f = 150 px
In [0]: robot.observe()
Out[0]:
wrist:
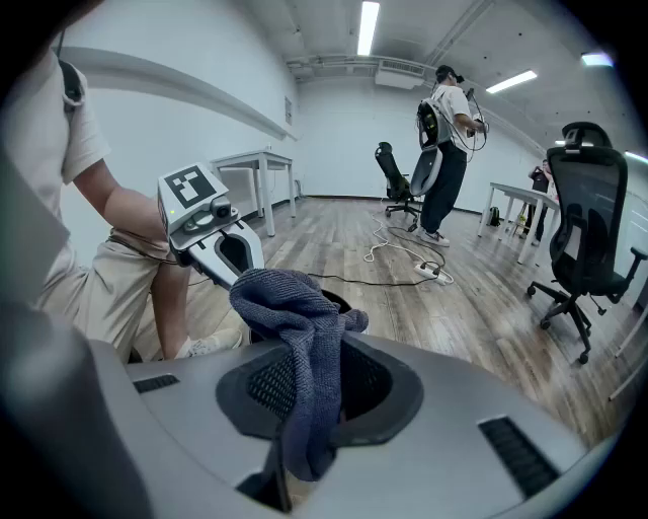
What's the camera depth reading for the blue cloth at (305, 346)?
roughly 0.3 feet

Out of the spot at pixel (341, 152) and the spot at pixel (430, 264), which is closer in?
the spot at pixel (430, 264)

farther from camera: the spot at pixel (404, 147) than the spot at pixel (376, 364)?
yes

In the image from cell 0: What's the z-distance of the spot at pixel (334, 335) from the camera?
roughly 0.3 feet

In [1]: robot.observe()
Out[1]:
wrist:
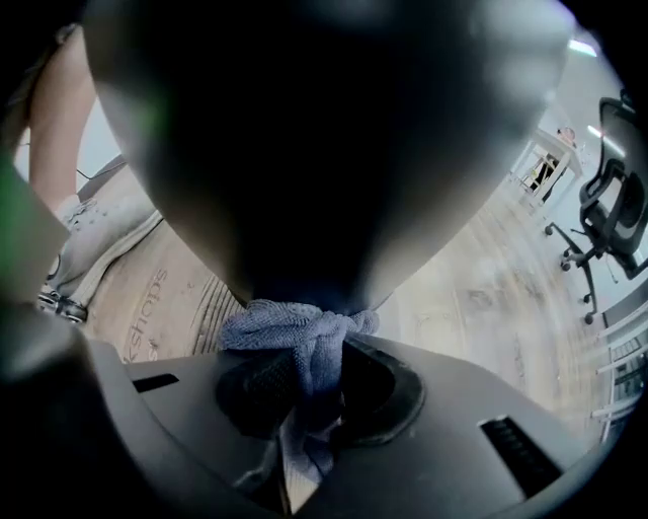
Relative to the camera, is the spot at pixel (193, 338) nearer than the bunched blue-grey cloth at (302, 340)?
no

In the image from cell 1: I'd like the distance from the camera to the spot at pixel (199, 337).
roughly 0.4 feet

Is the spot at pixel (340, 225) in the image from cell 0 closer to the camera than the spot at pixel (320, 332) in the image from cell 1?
no

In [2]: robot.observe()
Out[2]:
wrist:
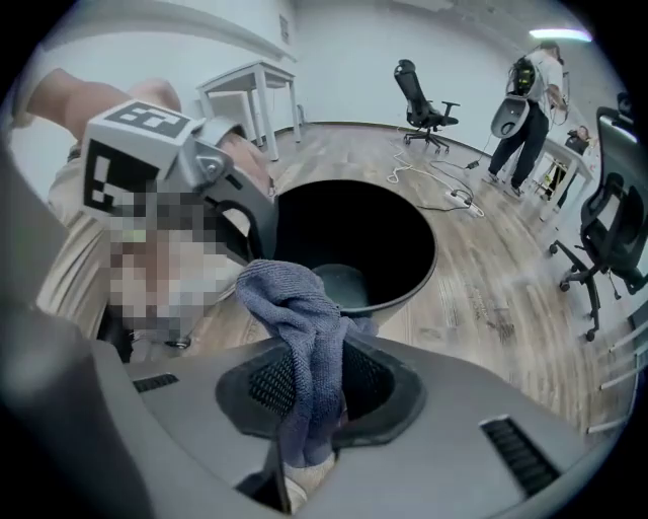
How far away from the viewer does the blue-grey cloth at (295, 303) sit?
roughly 0.3 feet

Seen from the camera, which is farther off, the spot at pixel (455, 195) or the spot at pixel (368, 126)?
the spot at pixel (368, 126)

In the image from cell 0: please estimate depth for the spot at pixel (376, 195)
roughly 11.7 feet

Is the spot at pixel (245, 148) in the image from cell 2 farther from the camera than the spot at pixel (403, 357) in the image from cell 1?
yes

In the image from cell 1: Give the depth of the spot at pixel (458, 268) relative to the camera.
roughly 0.6 feet

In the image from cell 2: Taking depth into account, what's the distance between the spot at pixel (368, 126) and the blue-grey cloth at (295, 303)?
roughly 12.8 feet

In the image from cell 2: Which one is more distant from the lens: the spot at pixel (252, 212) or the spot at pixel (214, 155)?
the spot at pixel (252, 212)

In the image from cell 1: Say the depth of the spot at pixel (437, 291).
roughly 0.5 feet

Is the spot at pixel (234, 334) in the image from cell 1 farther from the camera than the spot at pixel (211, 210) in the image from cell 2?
no

